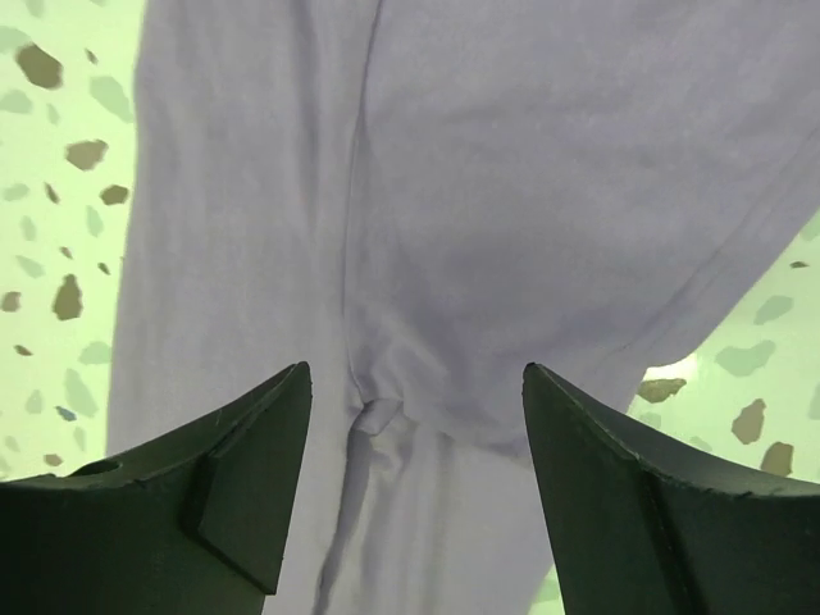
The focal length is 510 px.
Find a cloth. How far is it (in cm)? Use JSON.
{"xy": [414, 197], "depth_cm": 20.4}
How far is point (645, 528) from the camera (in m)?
0.069
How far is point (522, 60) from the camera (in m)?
0.184
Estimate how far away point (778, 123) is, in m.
0.178
